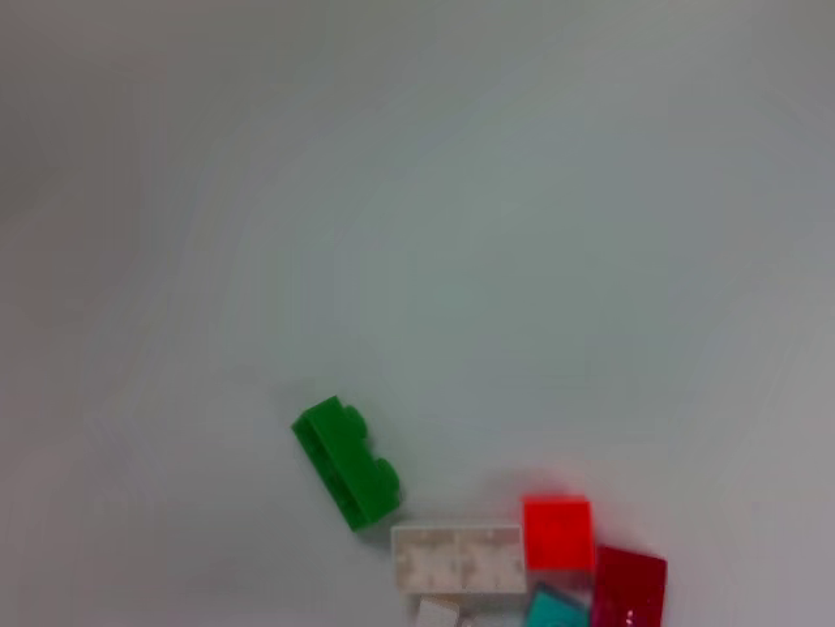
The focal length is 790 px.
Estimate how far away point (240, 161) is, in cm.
21.2
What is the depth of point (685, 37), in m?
0.20
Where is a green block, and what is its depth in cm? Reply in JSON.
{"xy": [349, 460], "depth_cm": 19.2}
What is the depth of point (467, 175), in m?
0.20
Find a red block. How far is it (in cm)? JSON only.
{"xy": [560, 533], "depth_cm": 18.8}
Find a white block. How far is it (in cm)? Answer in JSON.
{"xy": [457, 558], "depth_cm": 19.1}
